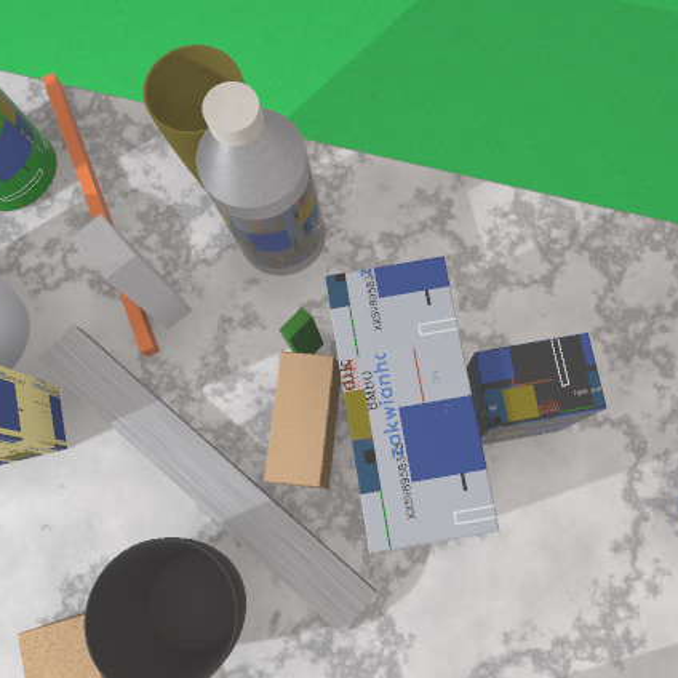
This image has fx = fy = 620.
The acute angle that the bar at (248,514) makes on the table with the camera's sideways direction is 41°.
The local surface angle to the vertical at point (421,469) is 90°.
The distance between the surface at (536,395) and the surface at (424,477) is 0.08 m.
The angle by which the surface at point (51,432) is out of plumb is 0°.
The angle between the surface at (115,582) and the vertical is 7°.
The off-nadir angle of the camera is 16°.
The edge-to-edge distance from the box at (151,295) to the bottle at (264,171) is 0.06 m.
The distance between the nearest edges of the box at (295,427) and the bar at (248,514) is 0.01 m.
